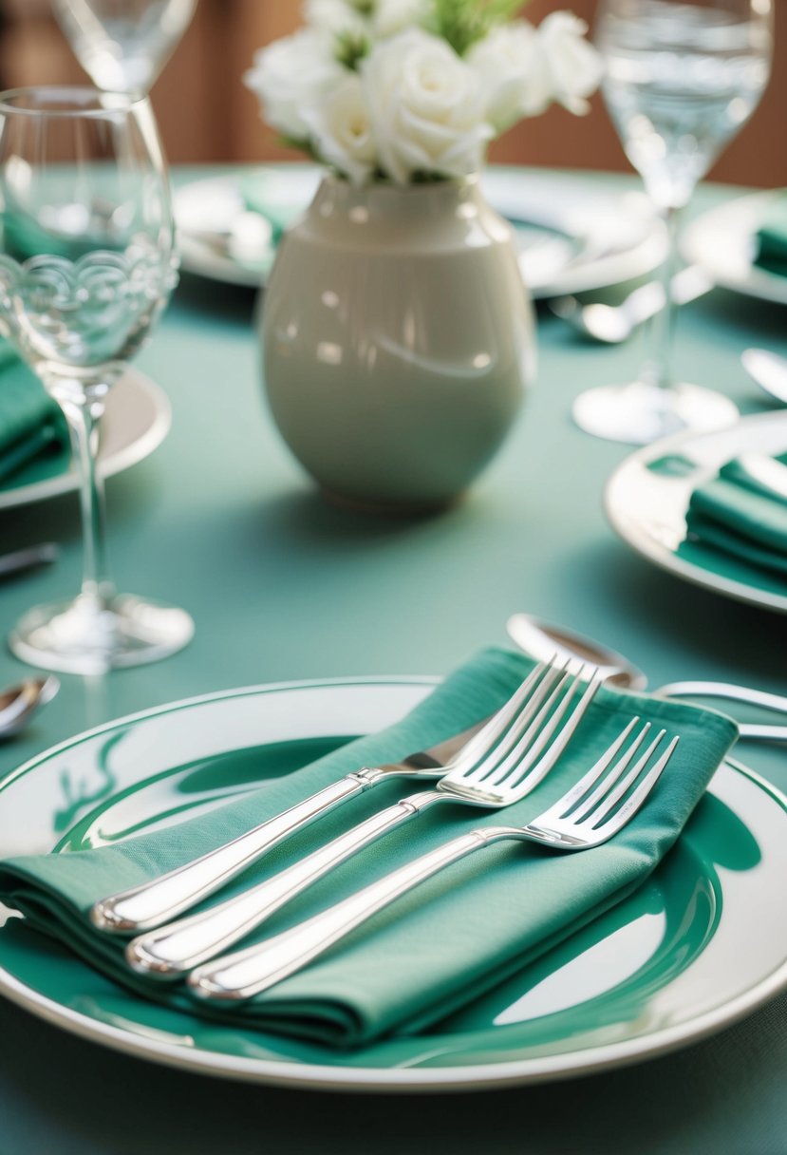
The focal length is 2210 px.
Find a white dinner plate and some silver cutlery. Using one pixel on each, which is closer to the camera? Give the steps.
White dinner plate: at (534, 198), depth ~ 143.5 cm
Silver cutlery: at (551, 828), depth ~ 71.4 cm
Depths: 71.4 < 143.5
Closer: silver cutlery
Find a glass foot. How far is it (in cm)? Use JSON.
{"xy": [101, 633], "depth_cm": 87.4}
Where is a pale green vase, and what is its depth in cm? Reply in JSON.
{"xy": [396, 341], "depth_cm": 95.5}
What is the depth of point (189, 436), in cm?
108.5
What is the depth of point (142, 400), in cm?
104.3
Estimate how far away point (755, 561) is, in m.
0.89
